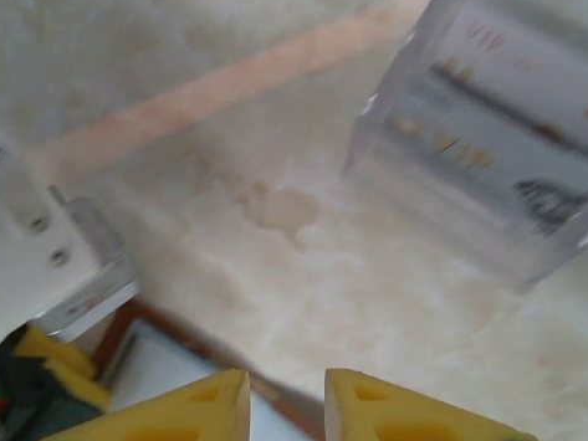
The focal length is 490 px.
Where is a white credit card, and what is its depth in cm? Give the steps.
Location: (576, 97)
Edge pixels: (532, 123), (569, 46)
Size in the image = sqrt((569 - 532)**2 + (123 - 46)**2) = 85 px
Real size ~ 3.2 cm
Depth = focal length * real size / size in the image = 490 * 3.2 / 85 = 18.4 cm
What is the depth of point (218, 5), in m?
0.287
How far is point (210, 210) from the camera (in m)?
0.270
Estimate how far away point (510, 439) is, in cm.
6.4
